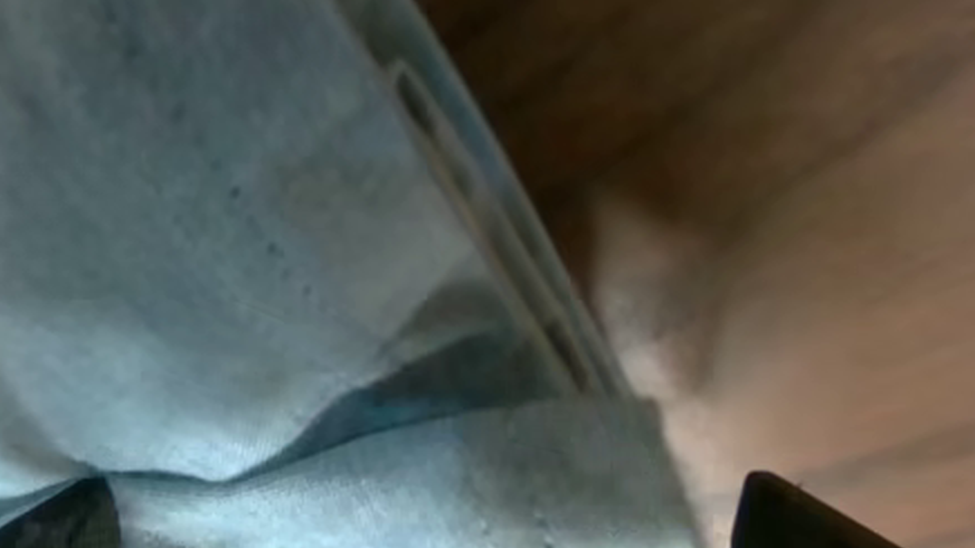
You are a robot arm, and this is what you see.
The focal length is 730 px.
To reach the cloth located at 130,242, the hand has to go left.
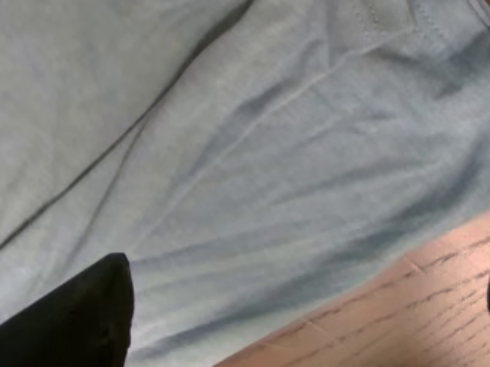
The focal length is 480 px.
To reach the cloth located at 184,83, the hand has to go left.
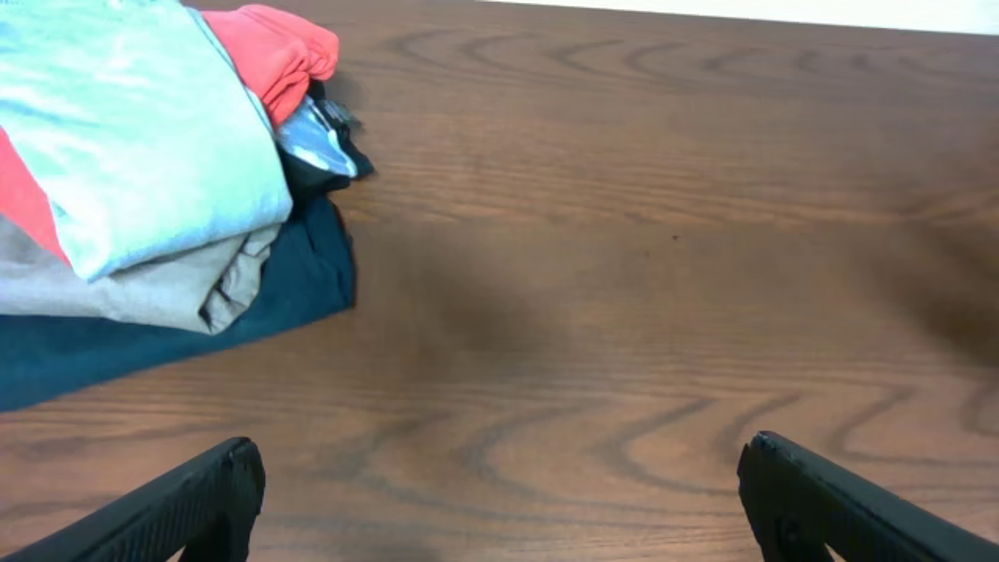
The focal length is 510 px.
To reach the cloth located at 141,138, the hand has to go left.
